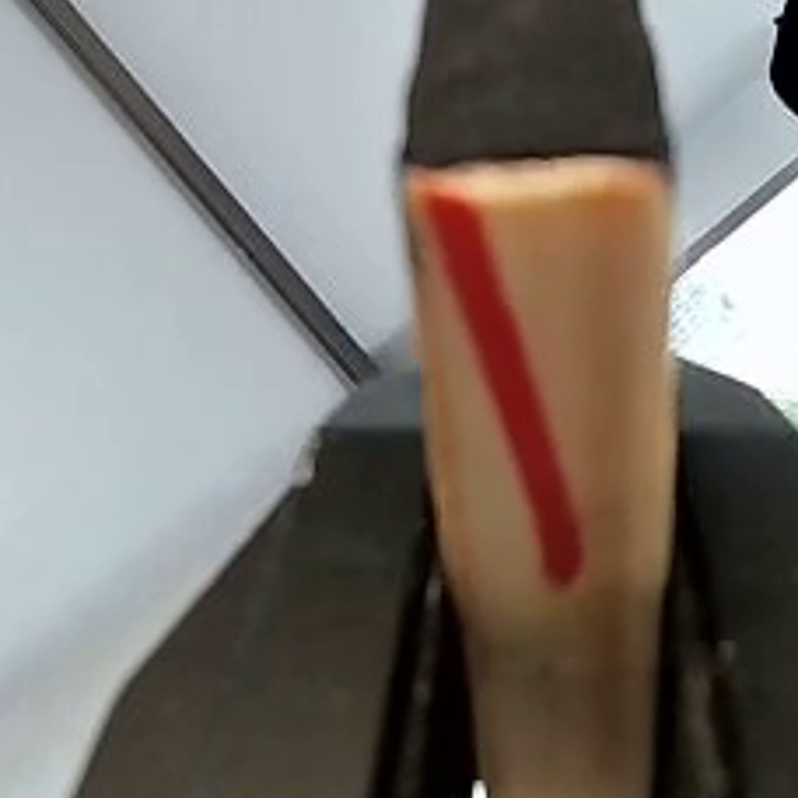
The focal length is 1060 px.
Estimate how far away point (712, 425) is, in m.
0.077
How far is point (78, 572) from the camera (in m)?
1.318
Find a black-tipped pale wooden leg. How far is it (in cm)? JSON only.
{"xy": [530, 355], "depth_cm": 5.6}
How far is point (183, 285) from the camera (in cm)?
137.4
